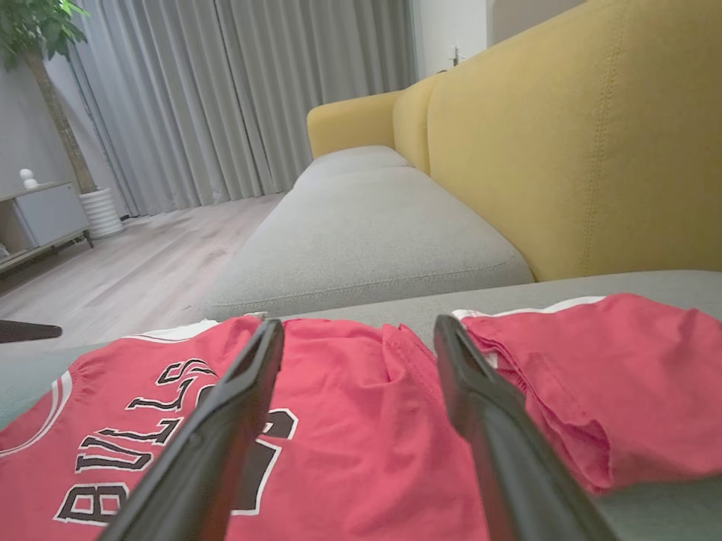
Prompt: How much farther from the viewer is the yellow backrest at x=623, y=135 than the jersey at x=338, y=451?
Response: Approximately 23.9 centimeters.

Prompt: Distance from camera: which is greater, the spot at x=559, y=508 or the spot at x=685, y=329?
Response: The spot at x=685, y=329.

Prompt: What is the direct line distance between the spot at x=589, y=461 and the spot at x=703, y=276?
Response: Approximately 36.3 centimeters.

